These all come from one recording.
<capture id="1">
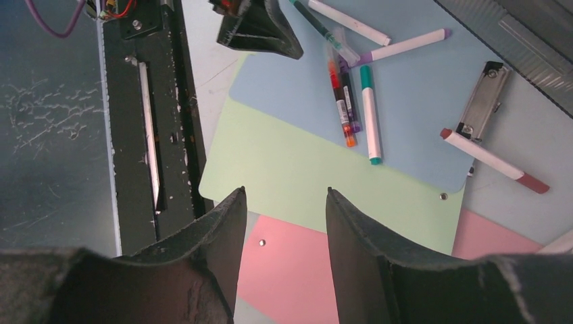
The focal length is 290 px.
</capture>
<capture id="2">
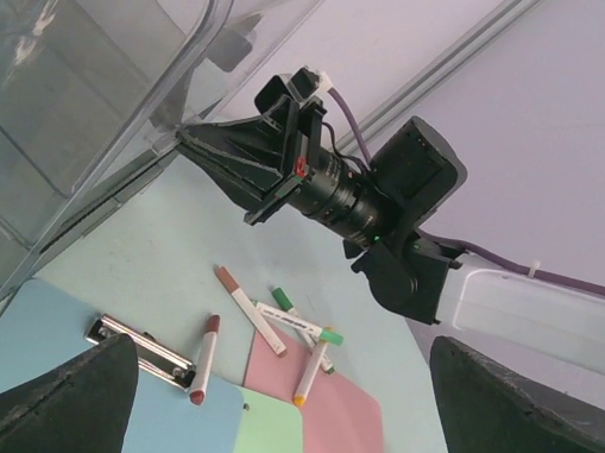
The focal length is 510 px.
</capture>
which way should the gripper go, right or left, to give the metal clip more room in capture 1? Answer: left
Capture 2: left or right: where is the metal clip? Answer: left
